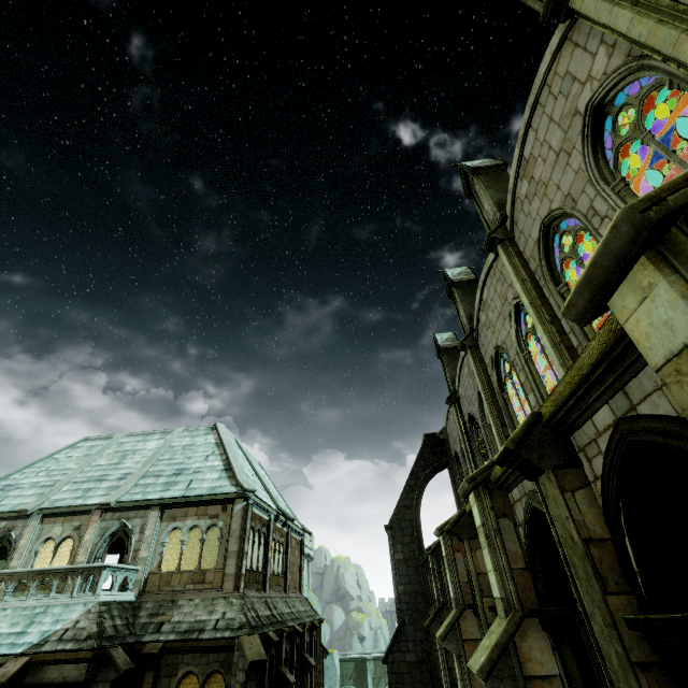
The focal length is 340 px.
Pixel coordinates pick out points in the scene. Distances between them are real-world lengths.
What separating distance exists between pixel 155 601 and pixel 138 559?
85.3 inches

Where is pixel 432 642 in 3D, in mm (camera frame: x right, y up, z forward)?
(4822, -16219, 18703)

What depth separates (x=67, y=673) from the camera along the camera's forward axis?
37.2 feet

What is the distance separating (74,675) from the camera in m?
11.3

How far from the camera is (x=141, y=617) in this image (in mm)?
14289

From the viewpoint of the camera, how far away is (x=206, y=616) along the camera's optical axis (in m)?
14.0

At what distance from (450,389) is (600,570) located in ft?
61.7

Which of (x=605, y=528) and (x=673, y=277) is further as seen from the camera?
(x=605, y=528)

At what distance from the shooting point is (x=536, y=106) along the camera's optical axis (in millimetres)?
9219

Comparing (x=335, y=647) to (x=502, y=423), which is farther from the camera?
(x=335, y=647)

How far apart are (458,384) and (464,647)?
1280cm

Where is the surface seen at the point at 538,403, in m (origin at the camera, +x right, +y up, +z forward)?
(6.13, -1.89, 10.88)

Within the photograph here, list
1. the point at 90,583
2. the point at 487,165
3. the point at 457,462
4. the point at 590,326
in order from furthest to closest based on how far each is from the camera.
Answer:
the point at 457,462
the point at 90,583
the point at 487,165
the point at 590,326

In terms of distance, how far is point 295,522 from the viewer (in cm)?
2519

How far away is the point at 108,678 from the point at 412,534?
53.0 ft

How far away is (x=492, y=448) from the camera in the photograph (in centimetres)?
1590

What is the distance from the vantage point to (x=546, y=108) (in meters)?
8.80

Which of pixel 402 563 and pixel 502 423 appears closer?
pixel 502 423

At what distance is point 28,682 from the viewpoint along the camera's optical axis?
11305mm

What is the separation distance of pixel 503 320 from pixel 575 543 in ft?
34.0

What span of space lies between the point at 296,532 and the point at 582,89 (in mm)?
28120

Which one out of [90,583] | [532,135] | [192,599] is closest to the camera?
[532,135]

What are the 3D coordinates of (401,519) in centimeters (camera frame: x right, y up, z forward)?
(378, -1155, 2261)
